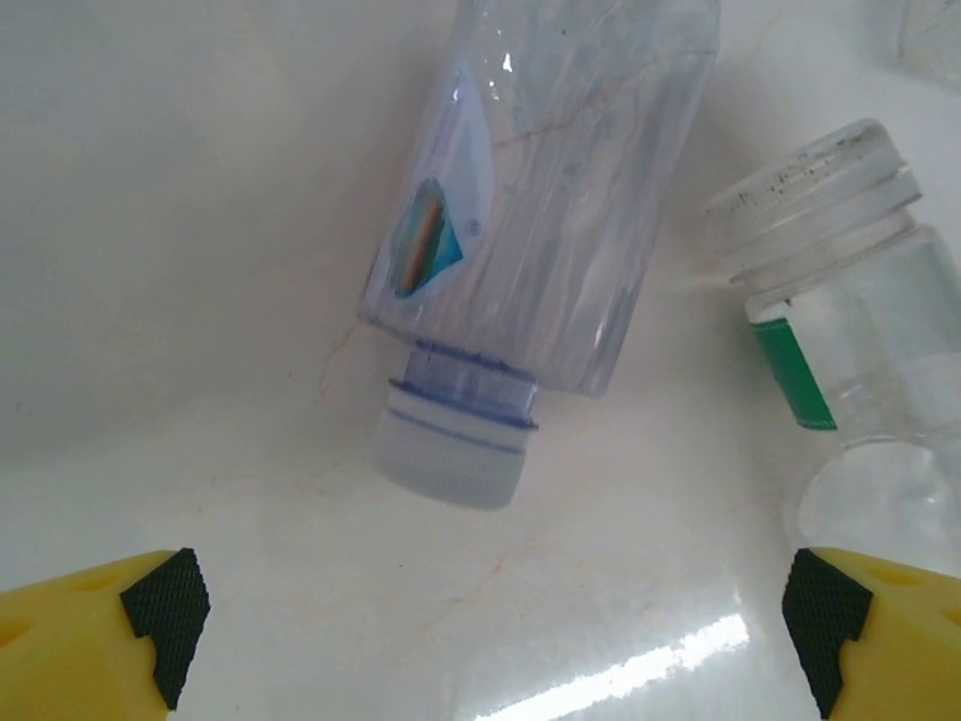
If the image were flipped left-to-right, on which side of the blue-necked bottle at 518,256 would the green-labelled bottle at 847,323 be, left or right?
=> left
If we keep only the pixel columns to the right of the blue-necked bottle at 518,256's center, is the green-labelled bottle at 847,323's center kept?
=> yes
